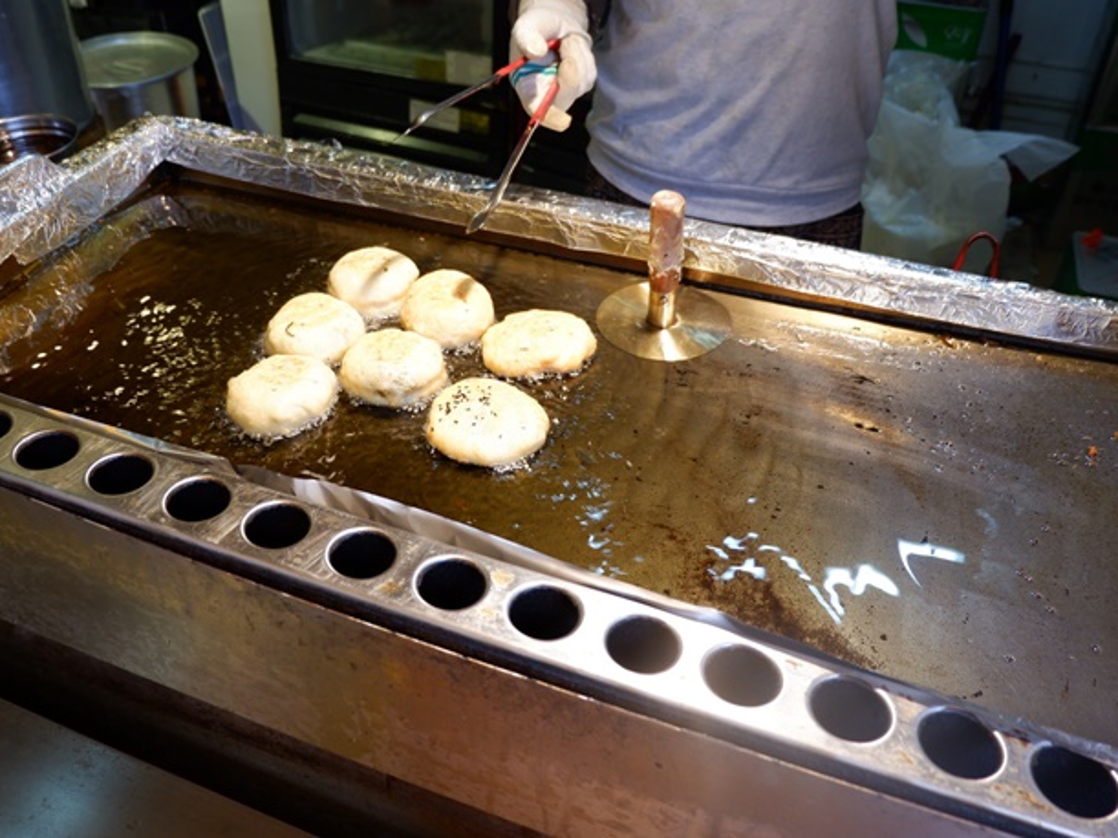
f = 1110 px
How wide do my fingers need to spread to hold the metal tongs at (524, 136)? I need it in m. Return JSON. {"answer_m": 0.102}
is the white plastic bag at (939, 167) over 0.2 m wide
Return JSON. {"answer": true}
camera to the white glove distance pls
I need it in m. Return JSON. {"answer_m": 1.133}
